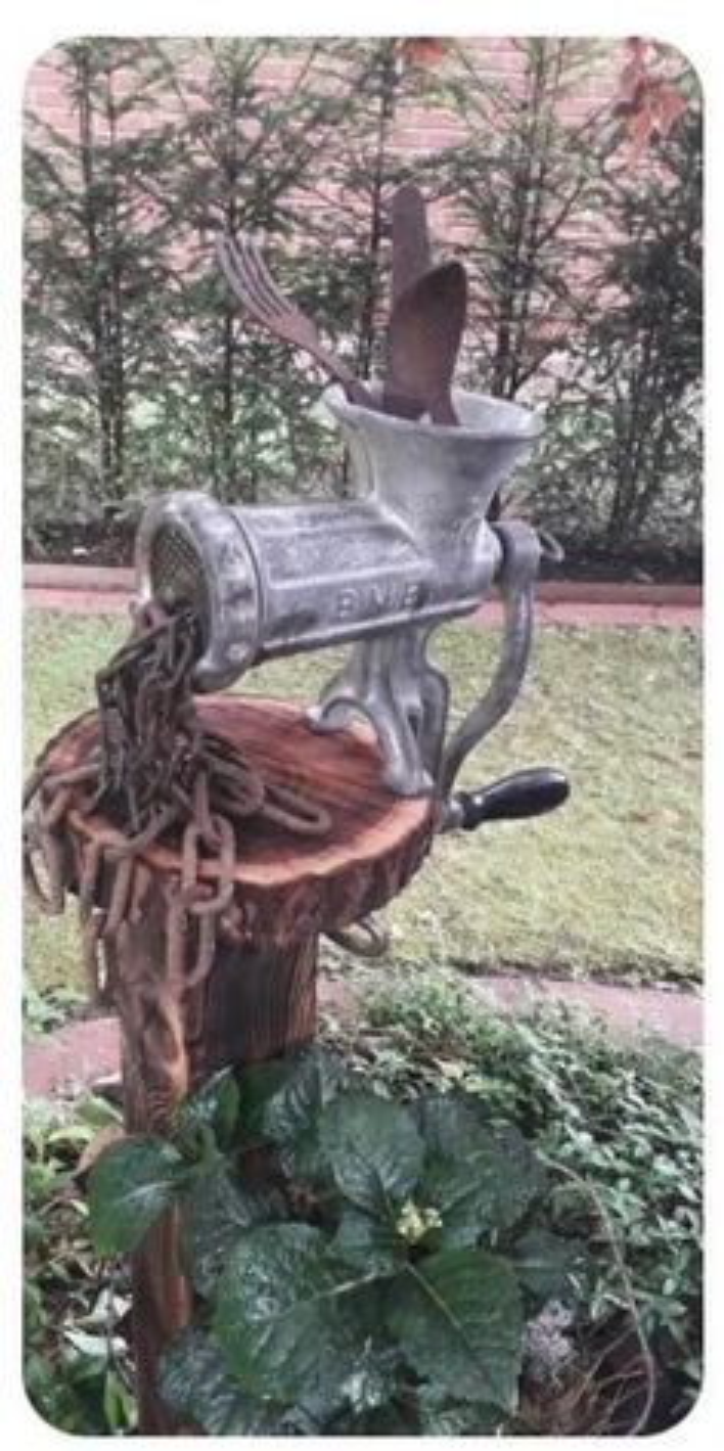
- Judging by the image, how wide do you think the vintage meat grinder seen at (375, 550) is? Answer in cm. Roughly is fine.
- Best guess: 21 cm.
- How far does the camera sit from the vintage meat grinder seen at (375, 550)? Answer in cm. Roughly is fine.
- 145 cm.
